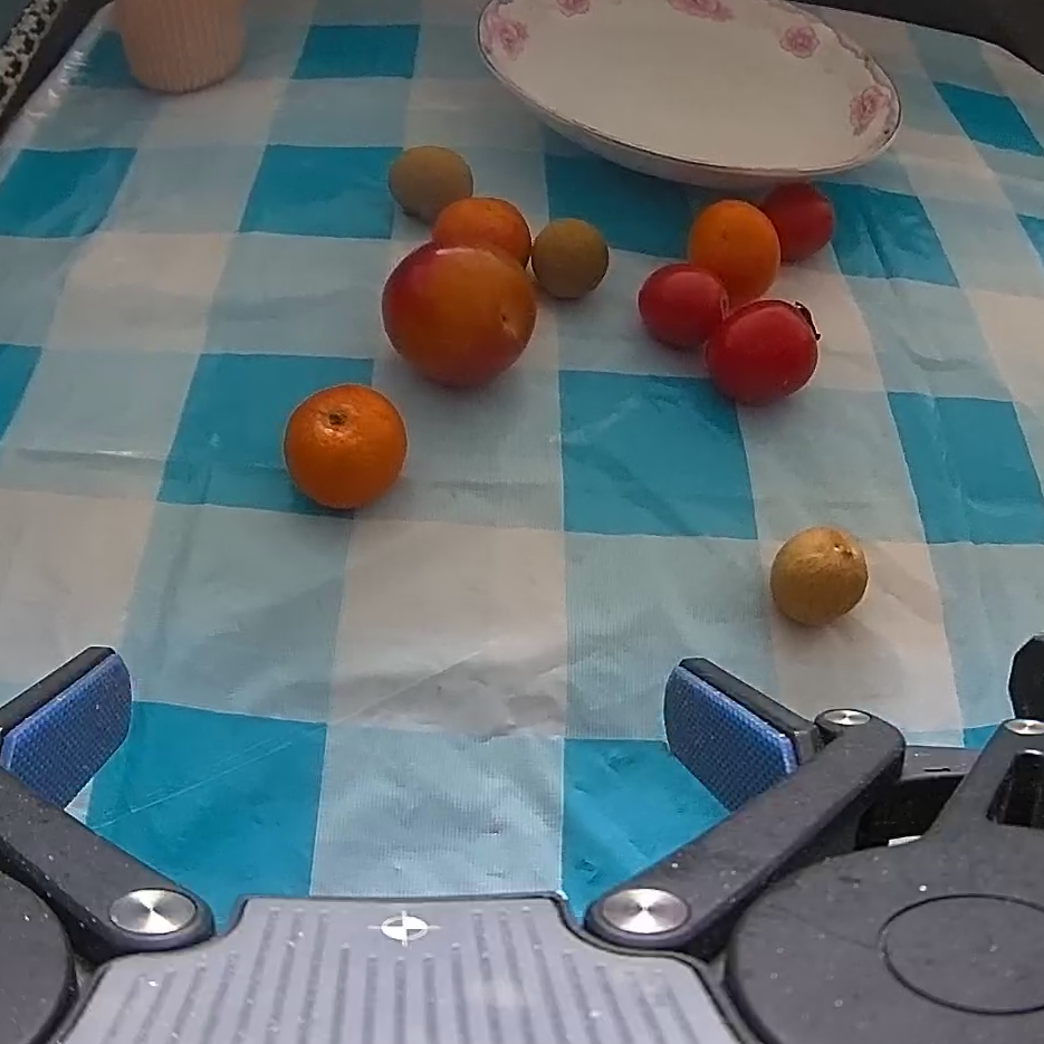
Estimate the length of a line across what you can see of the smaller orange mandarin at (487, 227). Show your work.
True span ≈ 3.1 cm
Opposite edges: (439, 213), (531, 240)
Apparent span = sqrt((531 - 439)^2 + (240 - 213)^2) = 96 px
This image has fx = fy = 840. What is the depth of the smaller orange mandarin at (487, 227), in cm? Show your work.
Distance from the camera = focal length * true span / apparent span = 840 * 3.1 / 96 = 27.1 cm
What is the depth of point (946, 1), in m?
0.359
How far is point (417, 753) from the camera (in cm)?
18.9
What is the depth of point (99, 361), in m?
0.258
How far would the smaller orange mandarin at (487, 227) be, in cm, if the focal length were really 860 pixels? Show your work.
Distance from the camera = focal length * true span / apparent span = 860 * 3.1 / 96 = 27.8 cm
